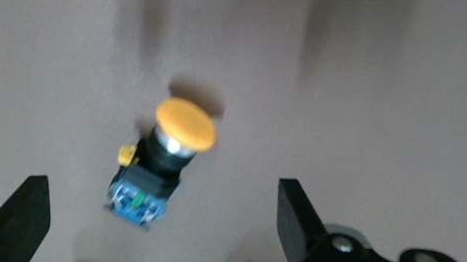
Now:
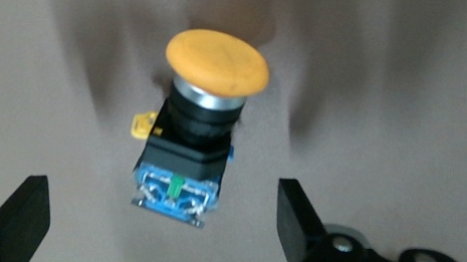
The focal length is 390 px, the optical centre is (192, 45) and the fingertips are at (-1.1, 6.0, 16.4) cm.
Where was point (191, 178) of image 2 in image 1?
[152, 195]
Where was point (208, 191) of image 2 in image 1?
[159, 206]
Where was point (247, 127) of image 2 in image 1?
[191, 167]
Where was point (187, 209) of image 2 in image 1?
[141, 217]
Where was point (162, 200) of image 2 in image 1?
[125, 207]
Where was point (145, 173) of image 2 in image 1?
[119, 186]
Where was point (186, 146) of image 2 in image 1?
[154, 173]
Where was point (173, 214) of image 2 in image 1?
[130, 219]
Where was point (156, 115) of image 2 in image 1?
[135, 149]
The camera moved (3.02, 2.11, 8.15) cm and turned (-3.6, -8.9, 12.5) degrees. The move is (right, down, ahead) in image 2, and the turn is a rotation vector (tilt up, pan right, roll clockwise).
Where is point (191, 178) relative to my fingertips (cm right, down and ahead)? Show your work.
Match in image 1: (152, 195)
Lens distortion: small
Without the rotation = (152, 195) rotated by (3.6, 8.9, -12.5) degrees = (243, 166)
Disparity in x = 243 - 191 = 52 px
Pixels from centre = 243 - 192 = 51 px
Depth = (focal length · move right - pixels from centre · move ahead) / disparity = (390 · 3.02 - 51 · 8.15) / 52 = (1177.8 - 415.65) / 52 = 762.15 / 52 = 14.7 cm
Right of the camera = (x - centre x) · depth / focal length = (191 - 192) · 14.7 / 390 = 0.0 cm
Down from the camera = (y - centre y) · depth / focal length = (178 - 45) · 14.7 / 390 = 5.0 cm
From the fingertips = (right, down, depth) - fingertips = (0.0, 5.0, 14.7) - (-1.1, 6.0, 16.4) = (1.1, -1.0, -1.7) cm
Between the fingers? maybe
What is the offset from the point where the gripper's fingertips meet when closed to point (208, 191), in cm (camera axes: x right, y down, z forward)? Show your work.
Match in image 1: (159, 206)
Lens distortion: small
Without the rotation = (159, 206) rotated by (3.6, 8.9, -12.5) degrees = (252, 176)
Disparity in x = 252 - 208 = 44 px
Pixels from centre = 252 - 192 = 60 px
Depth = (focal length · move right - pixels from centre · move ahead) / disparity = (390 · 3.02 - 60 · 8.15) / 44 = (1177.8 - 489) / 44 = 688.8 / 44 = 15.7 cm
Right of the camera = (x - centre x) · depth / focal length = (208 - 192) · 15.7 / 390 = 0.6 cm
Down from the camera = (y - centre y) · depth / focal length = (191 - 45) · 15.7 / 390 = 5.9 cm
From the fingertips = (right, down, depth) - fingertips = (0.6, 5.9, 15.7) - (-1.1, 6.0, 16.4) = (1.7, -0.1, -0.7) cm
Between the fingers? yes
